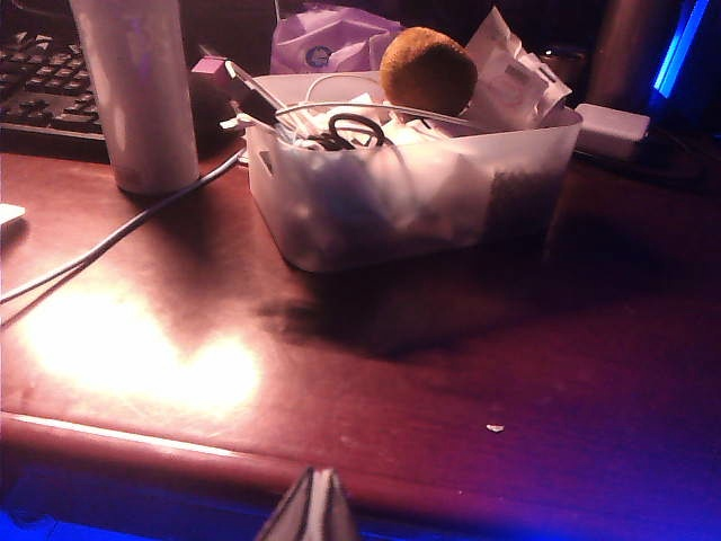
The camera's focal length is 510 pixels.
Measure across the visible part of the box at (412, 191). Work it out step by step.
Physical size ≈ 22.4 cm
Edge pixels: (256, 201), (561, 183)
Size in the image = √((561 - 256)² + (201 - 183)²) = 306 px
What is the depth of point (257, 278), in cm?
32.7
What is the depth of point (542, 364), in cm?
28.1
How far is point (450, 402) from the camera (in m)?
0.255
